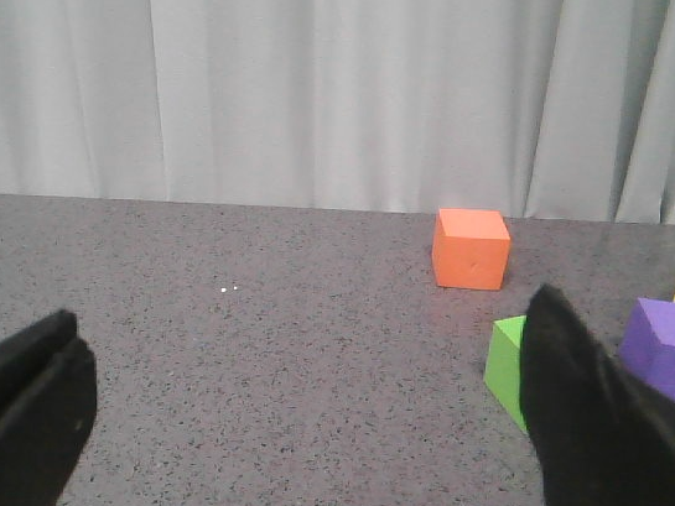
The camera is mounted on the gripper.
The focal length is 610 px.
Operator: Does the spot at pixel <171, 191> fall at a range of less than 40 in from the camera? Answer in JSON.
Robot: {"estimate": true}
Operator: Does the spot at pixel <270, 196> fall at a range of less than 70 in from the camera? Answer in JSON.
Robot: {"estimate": true}
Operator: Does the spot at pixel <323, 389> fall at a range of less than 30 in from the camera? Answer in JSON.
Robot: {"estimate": true}
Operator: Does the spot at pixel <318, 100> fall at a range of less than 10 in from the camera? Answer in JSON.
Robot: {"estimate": false}
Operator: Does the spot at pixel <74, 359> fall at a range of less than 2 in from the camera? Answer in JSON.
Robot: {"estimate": false}
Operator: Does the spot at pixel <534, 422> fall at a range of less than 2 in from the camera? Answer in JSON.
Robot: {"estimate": false}
